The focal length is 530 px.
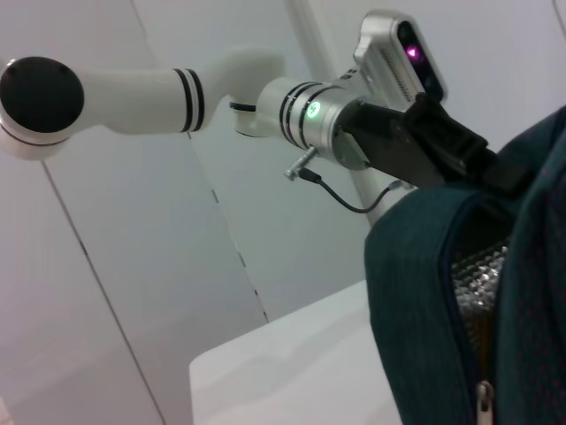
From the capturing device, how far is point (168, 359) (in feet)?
4.775

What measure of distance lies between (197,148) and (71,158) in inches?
12.79

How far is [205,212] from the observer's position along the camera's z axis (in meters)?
1.459

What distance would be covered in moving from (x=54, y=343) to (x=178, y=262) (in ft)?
1.235

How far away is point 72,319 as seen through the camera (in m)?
1.416

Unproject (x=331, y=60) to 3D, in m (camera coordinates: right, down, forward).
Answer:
(0.101, -0.370, 1.295)

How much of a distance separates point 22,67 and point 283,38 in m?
0.999

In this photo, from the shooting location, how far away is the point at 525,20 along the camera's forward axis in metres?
0.690

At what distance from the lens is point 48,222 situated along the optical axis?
1.401m

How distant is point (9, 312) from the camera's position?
1.390 meters

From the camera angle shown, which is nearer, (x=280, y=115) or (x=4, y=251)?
(x=280, y=115)

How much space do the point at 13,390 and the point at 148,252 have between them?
1.596ft

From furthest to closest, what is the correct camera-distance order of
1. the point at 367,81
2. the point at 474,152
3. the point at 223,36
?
the point at 223,36, the point at 367,81, the point at 474,152

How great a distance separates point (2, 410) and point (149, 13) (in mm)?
1086

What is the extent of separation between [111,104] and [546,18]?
1.720ft

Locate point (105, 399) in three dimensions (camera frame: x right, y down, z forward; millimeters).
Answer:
(-487, 492, 1435)

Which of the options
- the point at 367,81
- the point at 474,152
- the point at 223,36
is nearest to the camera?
the point at 474,152

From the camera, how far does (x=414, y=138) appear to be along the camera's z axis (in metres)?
0.338

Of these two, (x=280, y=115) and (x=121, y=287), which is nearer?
(x=280, y=115)

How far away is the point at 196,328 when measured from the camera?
1465 mm

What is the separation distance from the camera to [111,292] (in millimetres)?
1430

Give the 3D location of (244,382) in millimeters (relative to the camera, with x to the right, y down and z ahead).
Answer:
(-50, 188, 599)
